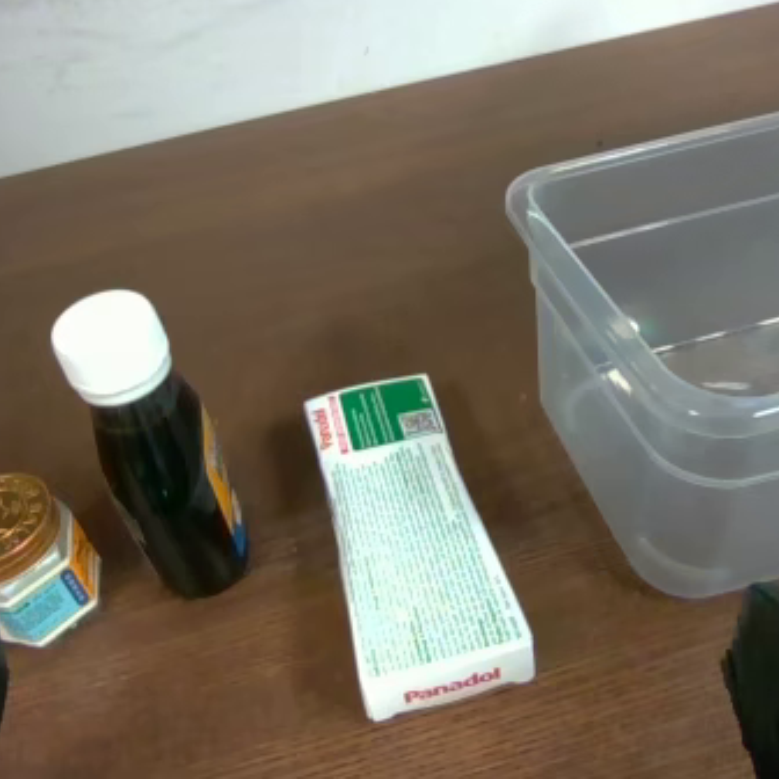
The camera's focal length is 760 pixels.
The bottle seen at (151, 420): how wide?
1.4 inches
